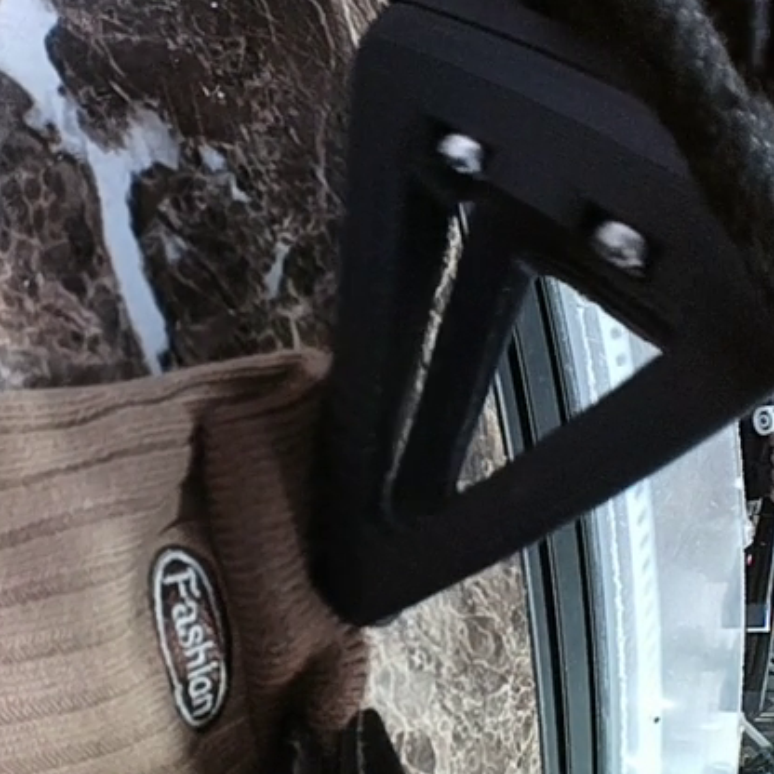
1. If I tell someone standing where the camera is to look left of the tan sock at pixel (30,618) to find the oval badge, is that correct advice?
no
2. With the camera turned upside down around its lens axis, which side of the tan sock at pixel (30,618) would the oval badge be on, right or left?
left
